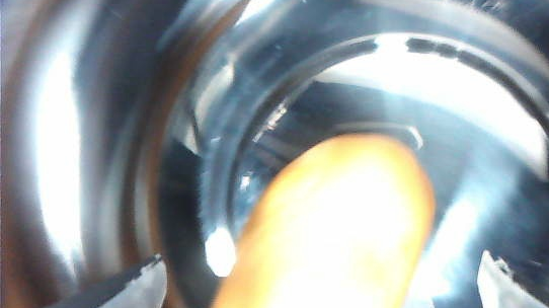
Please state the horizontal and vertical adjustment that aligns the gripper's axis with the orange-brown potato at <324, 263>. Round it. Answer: left: 0 centimetres, up: 1 centimetre
